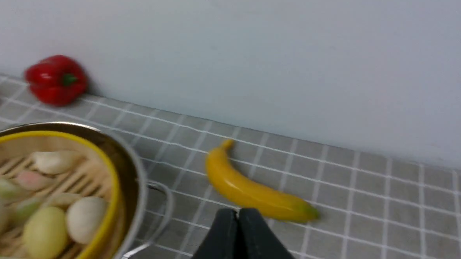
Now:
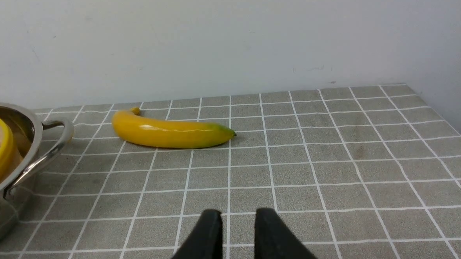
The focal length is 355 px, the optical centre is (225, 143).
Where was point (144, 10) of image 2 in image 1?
[261, 56]
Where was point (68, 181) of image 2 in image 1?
[156, 224]
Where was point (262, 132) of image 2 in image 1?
[345, 214]
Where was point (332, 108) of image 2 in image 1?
[427, 200]
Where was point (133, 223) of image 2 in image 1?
out of view
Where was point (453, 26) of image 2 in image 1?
out of view
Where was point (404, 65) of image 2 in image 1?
out of view
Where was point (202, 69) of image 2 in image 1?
[303, 116]
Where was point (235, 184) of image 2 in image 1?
out of view
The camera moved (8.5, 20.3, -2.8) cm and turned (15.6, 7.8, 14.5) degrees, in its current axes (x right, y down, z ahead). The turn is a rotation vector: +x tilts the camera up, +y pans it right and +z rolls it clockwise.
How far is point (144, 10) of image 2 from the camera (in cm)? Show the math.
Same point in image 1: (261, 56)
Lens distortion: small
Corrected for the turn = (261, 56) rotated by (-15.6, -7.8, -14.5) degrees = (202, 154)
Shift in y = 154 − 10 = 144 px
Pixels from centre = 154 − 143 = 11 px
Depth = (focal length × move down − pixels from centre × move ahead) ÷ shift = (355 × 20.3 − 11 × (-2.8)) ÷ 144 = (7206.5 − (-30.8)) ÷ 144 = 7237.3 ÷ 144 = 50.3 cm
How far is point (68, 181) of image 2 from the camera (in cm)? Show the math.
Same point in image 1: (156, 224)
Lens distortion: small
Corrected for the turn = (156, 224) rotated by (-15.6, -7.8, -14.5) degrees = (133, 364)
Shift in y = 364 − 181 = 183 px
Pixels from centre = 364 − 143 = 221 px
Depth = (focal length × move down − pixels from centre × move ahead) ÷ shift = (355 × 20.3 − 221 × (-2.8)) ÷ 183 = (7206.5 − (-618.8)) ÷ 183 = 7825.3 ÷ 183 = 42.8 cm
